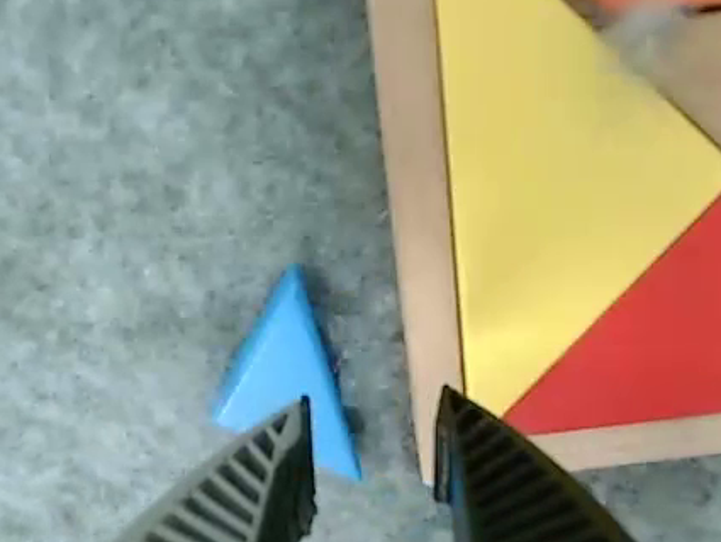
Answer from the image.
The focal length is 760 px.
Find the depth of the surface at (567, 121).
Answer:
That's 128 mm.
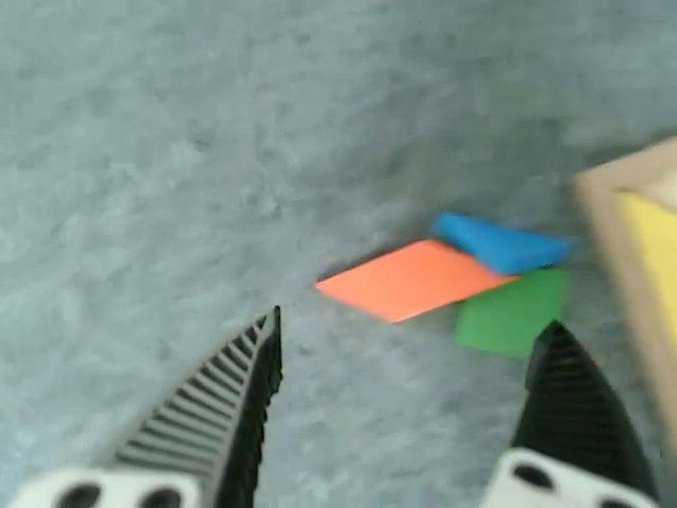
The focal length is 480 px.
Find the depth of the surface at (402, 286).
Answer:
That's 184 mm.
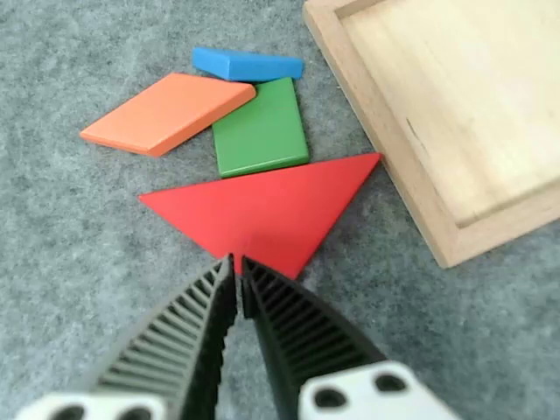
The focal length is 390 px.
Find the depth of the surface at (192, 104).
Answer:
That's 161 mm.
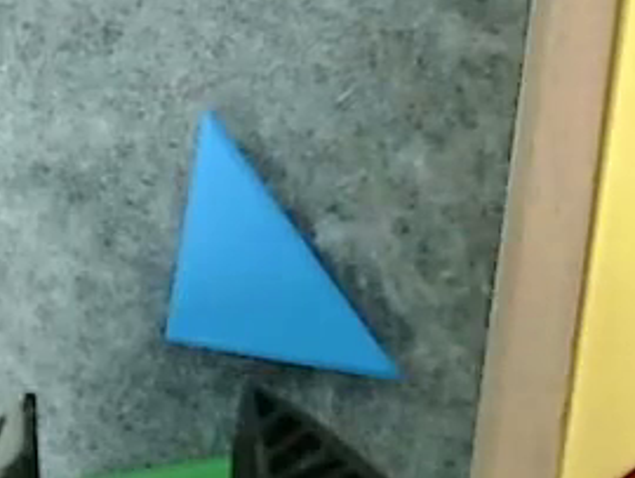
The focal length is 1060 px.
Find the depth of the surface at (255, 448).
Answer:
That's 120 mm.
